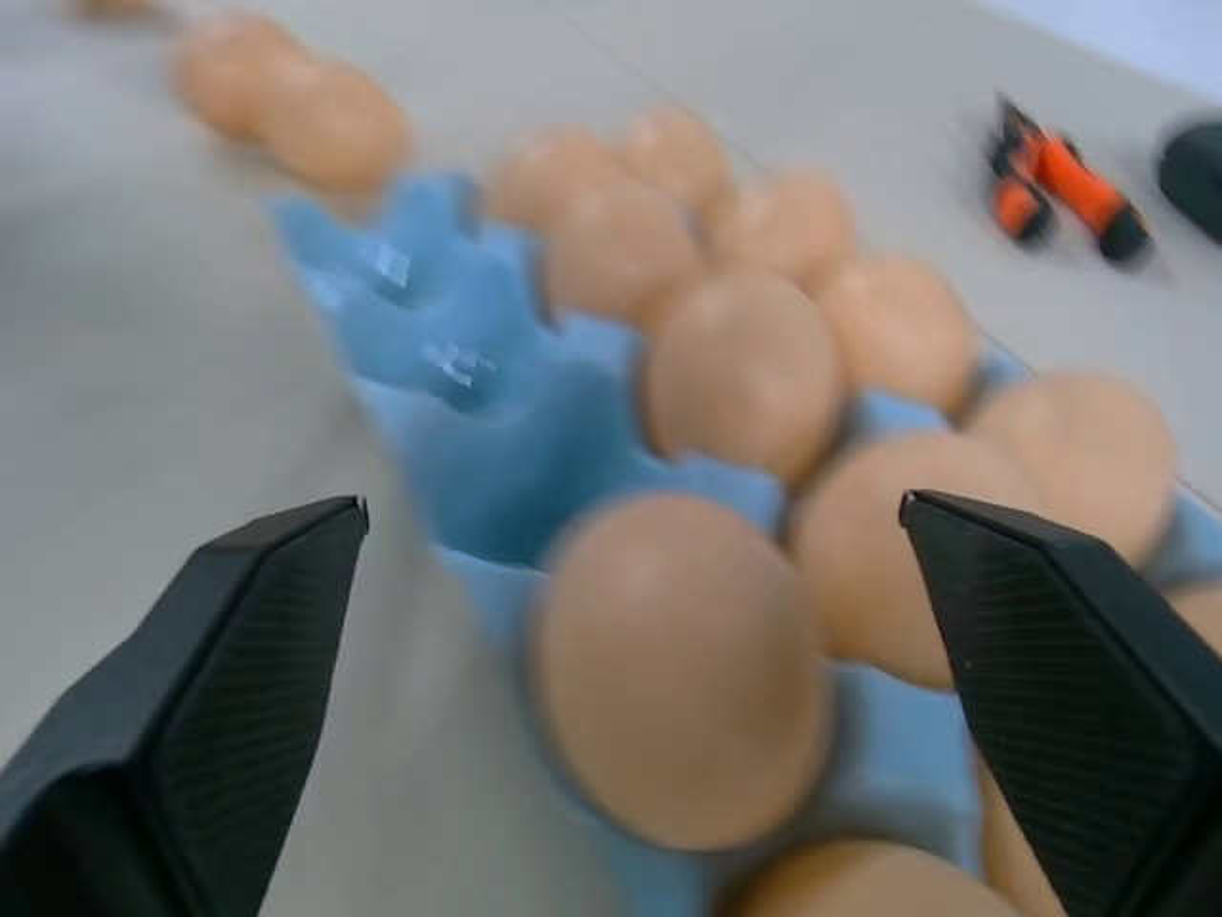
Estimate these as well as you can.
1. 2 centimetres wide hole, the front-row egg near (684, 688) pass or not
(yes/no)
No
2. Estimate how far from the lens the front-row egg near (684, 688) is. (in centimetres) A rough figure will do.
10 centimetres
